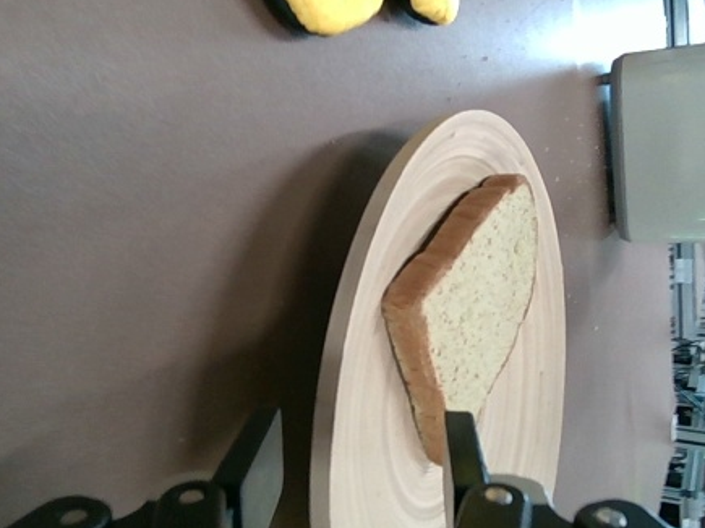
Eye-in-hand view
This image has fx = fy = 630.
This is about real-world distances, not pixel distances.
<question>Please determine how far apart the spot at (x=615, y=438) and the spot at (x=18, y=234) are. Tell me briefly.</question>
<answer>0.851 meters</answer>
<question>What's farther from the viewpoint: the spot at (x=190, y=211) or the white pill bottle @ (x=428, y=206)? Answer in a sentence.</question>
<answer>I can't spot any white pill bottle.</answer>
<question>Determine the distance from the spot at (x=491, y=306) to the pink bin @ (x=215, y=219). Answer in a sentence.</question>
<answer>I can't find the pink bin in this picture.</answer>
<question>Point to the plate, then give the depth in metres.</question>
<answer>(x=381, y=517), 0.284 meters</answer>
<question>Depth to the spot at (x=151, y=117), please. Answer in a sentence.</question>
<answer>I'd say 0.202 meters.</answer>
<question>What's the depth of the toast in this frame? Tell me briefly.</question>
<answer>About 0.318 meters.</answer>
